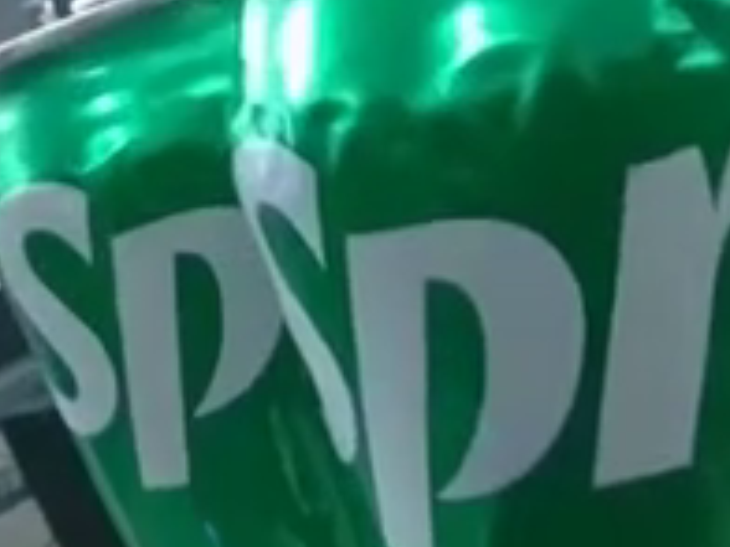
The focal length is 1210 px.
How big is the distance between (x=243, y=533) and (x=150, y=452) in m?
0.02

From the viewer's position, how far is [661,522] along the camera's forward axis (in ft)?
0.33

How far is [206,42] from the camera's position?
0.488 ft

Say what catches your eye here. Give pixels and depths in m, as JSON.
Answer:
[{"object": "Sprite cans", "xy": [631, 306], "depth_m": 0.096}]

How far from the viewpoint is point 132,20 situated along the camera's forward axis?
0.490 feet

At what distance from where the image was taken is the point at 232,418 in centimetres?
15.4

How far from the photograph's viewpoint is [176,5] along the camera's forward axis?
0.491 ft

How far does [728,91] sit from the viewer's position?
0.09 metres

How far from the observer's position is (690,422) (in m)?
0.10

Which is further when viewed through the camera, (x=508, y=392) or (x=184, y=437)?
(x=184, y=437)

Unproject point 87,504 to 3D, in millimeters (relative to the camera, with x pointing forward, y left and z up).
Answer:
(2252, 524, -438)

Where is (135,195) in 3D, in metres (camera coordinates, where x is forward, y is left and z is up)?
(0.148, 0.027, 0.009)

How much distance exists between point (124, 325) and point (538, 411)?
7.1 centimetres

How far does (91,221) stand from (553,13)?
0.07 m

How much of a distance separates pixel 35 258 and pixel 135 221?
0.64 inches

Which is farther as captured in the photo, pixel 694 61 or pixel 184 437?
pixel 184 437

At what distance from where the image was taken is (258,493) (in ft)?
0.52

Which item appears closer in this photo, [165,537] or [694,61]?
[694,61]
